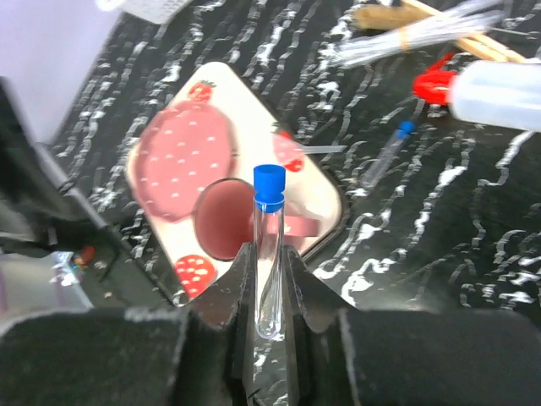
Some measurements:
Q: The pink plate at (184, 145) would fall on which page of a book spread, left or right, if the image is printed as-is?
A: left
Q: If a hook dragged the pink plate at (184, 145) horizontally until it reached the nearer side edge of the picture, would it move left or right?
A: left
